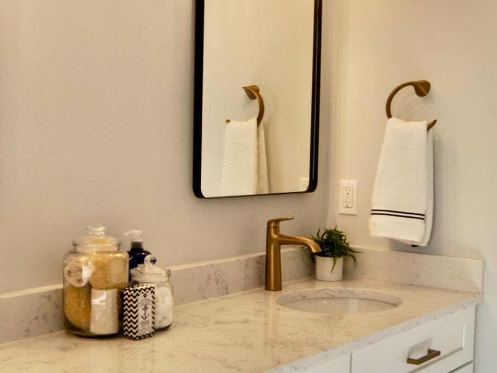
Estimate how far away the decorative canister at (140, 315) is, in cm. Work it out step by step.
Endpoints: (137, 283), (137, 340)
Real size ≈ 13.1 cm
Size in pixels = 340 - 283 = 57 px
Focal length ≈ 800 px
Distance = focal length * real size / size in pixels = 800 * 13.1 / 57 = 183.9 cm
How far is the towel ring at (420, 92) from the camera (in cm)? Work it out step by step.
Endpoints: (387, 119), (435, 119)
Real size ≈ 15.3 cm
Size in pixels = 435 - 387 = 48 px
Distance = focal length * real size / size in pixels = 800 * 15.3 / 48 = 255.0 cm
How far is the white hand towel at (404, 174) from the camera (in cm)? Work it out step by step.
Endpoints: (413, 121), (400, 242)
Real size ≈ 38.9 cm
Size in pixels = sqrt((413 - 400)^2 + (242 - 121)^2) = 122 px
Distance = focal length * real size / size in pixels = 800 * 38.9 / 122 = 255.1 cm
